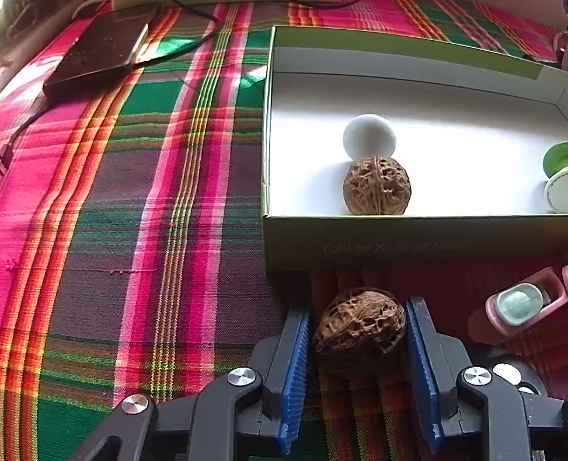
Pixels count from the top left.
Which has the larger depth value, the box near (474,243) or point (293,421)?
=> The box near (474,243), I'd say.
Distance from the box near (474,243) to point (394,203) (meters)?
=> 0.036 m or so.
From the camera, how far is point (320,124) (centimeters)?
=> Close to 19.1 cm.
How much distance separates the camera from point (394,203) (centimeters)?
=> I'd estimate 13.6 cm.
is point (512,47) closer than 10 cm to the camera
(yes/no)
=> no
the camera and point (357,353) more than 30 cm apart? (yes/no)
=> no
